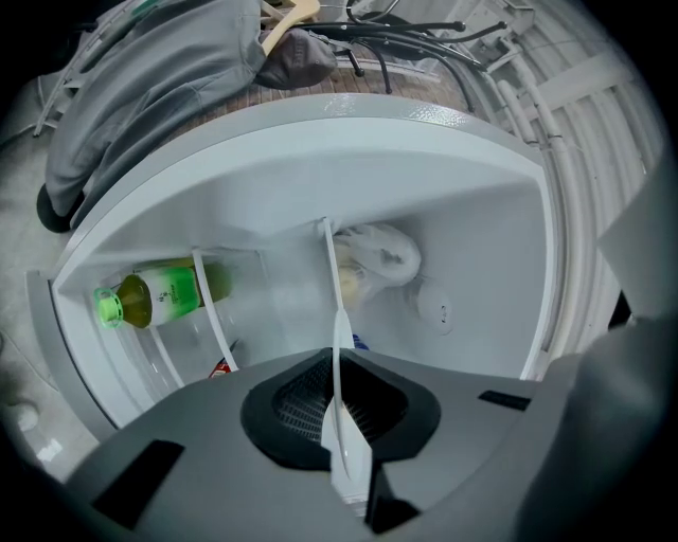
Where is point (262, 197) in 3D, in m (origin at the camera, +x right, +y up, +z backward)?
(-0.054, 0.053, -0.104)

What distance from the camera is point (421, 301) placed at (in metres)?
0.337

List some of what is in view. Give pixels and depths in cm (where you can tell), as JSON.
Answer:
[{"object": "white bag", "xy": [381, 255], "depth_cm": 31.9}, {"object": "green bottle", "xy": [160, 295]}, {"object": "plate", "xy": [336, 308]}]

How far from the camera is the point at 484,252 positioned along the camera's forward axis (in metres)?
0.178

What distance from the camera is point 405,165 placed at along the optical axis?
0.088m

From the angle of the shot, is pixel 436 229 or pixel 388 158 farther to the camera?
pixel 436 229

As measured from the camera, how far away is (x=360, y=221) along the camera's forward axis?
0.290 metres

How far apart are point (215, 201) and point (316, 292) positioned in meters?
0.412

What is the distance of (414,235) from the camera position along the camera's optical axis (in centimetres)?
31.9

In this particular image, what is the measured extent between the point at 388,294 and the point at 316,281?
226 millimetres

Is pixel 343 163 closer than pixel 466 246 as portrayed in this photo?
Yes

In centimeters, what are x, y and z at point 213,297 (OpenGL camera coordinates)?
(-28.1, -6.4, -31.1)

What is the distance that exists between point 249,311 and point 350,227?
0.414 meters

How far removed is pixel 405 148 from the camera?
0.226 feet

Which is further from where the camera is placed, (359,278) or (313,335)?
(313,335)

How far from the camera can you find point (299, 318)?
501 millimetres

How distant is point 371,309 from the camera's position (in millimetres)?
492

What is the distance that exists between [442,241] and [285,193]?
0.895 feet
